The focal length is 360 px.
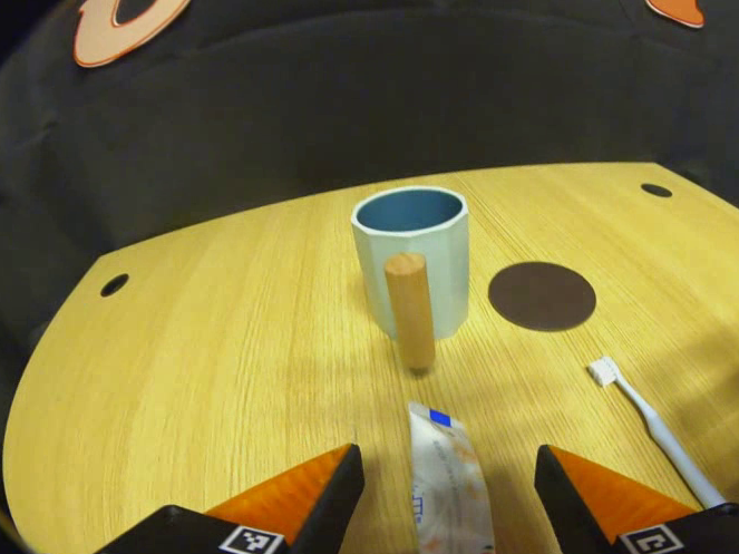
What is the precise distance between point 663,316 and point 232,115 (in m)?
0.607

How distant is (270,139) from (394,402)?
0.473m

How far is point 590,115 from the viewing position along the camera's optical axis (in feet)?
1.523

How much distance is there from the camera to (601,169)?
50.4 centimetres

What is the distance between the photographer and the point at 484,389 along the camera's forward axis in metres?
0.207

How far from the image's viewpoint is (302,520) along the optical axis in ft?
0.286

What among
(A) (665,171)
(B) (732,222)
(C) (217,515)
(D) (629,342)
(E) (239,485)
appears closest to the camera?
(C) (217,515)

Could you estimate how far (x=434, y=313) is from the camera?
234 millimetres

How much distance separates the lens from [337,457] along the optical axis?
13.2cm

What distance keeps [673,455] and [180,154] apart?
71.2 cm

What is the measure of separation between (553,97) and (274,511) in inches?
24.93

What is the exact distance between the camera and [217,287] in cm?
37.7

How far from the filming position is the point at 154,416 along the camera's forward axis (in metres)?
0.231

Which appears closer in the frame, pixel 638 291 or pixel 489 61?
pixel 638 291

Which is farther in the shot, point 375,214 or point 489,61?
point 489,61

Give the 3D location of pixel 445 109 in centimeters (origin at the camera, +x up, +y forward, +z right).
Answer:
(28.9, 47.8, 10.1)

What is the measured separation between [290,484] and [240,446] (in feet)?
0.381

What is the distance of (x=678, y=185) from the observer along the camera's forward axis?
0.430 meters

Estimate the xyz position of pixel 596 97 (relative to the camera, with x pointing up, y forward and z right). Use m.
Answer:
(0.356, 0.436, 0.353)

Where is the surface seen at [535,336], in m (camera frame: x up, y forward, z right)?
(-0.048, 0.234, 0.119)

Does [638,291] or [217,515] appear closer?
[217,515]

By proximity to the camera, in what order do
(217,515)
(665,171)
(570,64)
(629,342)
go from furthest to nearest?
1. (665,171)
2. (570,64)
3. (629,342)
4. (217,515)

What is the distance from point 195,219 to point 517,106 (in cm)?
58.4
